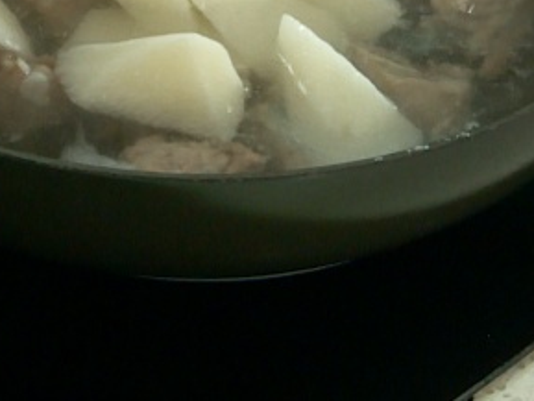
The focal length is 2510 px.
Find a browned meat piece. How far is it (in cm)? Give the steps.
Position in the image: (191, 156)
Edge pixels: (121, 152), (263, 159)
Size in the image = √((263 - 121)² + (159 - 152)²) = 142 px
Physical size ≈ 3.9 cm
Distance = focal length × physical size / size in the image = 2510 × 3.9 / 142 = 68.9 cm
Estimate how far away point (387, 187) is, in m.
0.62
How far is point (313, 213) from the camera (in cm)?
62.0
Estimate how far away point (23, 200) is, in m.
0.62
